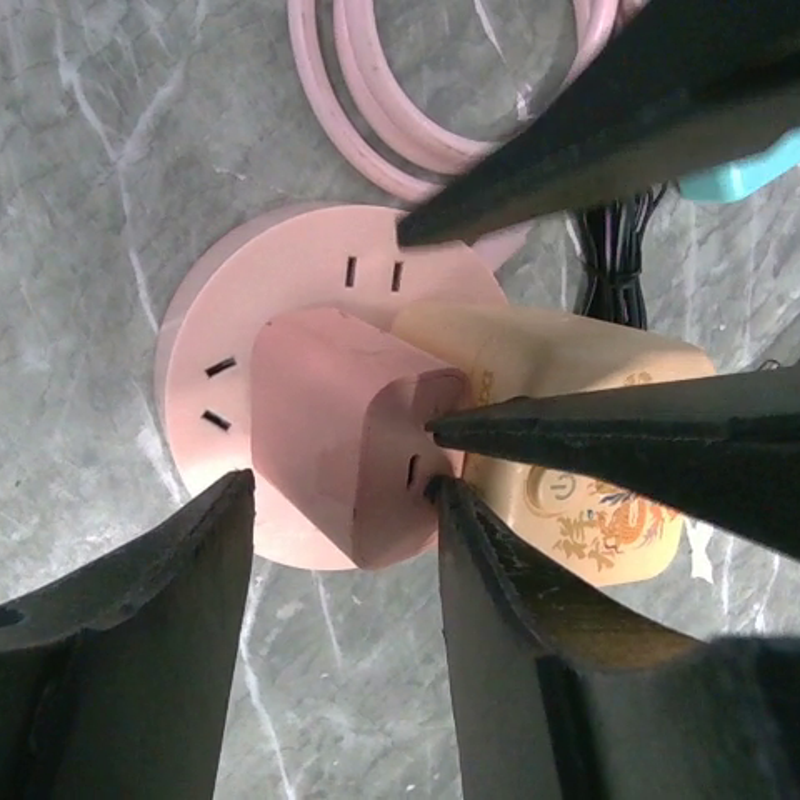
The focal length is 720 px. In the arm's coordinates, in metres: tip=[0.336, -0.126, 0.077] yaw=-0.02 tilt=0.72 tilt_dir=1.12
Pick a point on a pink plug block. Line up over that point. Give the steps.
Pink plug block: at (350, 390)
Where the gripper would land: (342, 488)
Gap right in the image ≈ -0.001 m
Gap up in the image ≈ 0.023 m
Image right, in the arm's axes = (cos(yaw), sin(yaw)) = (cos(-0.02), sin(-0.02)) = (1.000, -0.020)
Image up, in the arm's axes = (-sin(yaw), cos(yaw)) = (0.020, 1.000)
Move = gap right · image right + gap up · image up = -0.001 · (1.000, -0.020) + 0.023 · (0.020, 1.000) = (-0.001, 0.023) m
New position = tip + move = (0.336, -0.126) + (-0.001, 0.023) = (0.335, -0.103) m
Distance to move = √((-0.001)² + 0.023²) = 0.023 m
Lined up before the move (within 0.02 m)? 0.023 ≥ 0.02, so no
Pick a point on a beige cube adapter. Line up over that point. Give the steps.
Beige cube adapter: at (527, 350)
Where the gripper would land: (342, 488)
Gap right in the image ≈ 0.033 m
Gap up in the image ≈ 0.030 m
Image right, in the arm's axes = (cos(yaw), sin(yaw)) = (cos(-0.02), sin(-0.02)) = (1.000, -0.020)
Image up, in the arm's axes = (-sin(yaw), cos(yaw)) = (0.020, 1.000)
Move = gap right · image right + gap up · image up = 0.033 · (1.000, -0.020) + 0.030 · (0.020, 1.000) = (0.034, 0.029) m
New position = tip + move = (0.336, -0.126) + (0.034, 0.029) = (0.370, -0.097) m
Distance to move = √(0.034² + 0.029²) = 0.045 m
Lined up before the move (within 0.02 m)? 0.045 ≥ 0.02, so no
